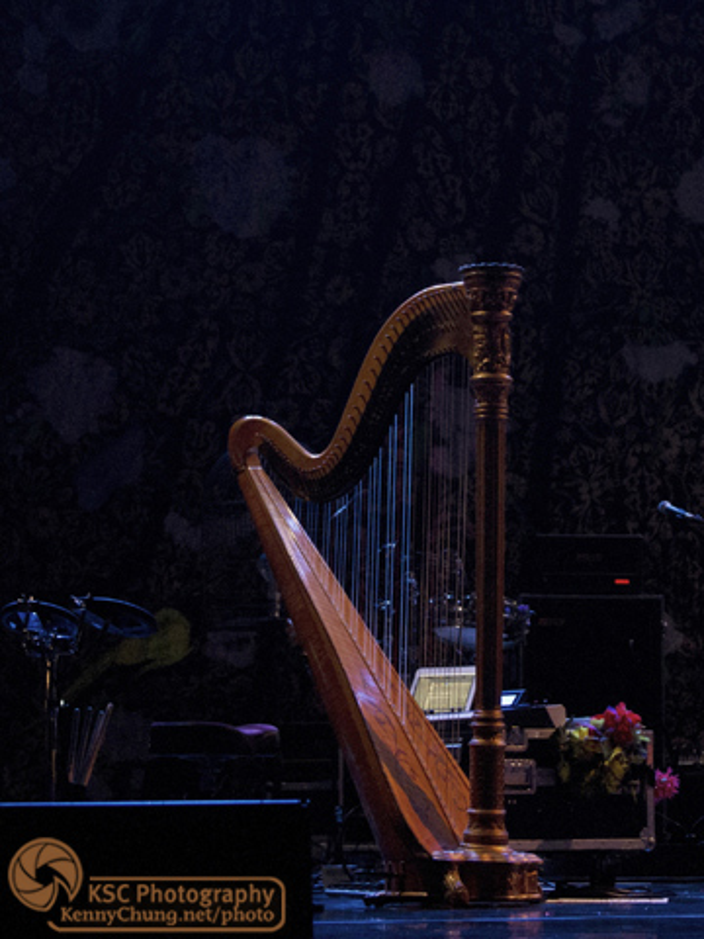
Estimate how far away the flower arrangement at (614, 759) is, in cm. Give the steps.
Opposite edges: (558, 776), (677, 776)
Real span ≈ 34.6 cm
Span in pixels = 677 - 558 = 119 px
Focal length ≈ 2950 px
Distance = focal length * real span / span in pixels = 2950 * 34.6 / 119 = 857.7 cm
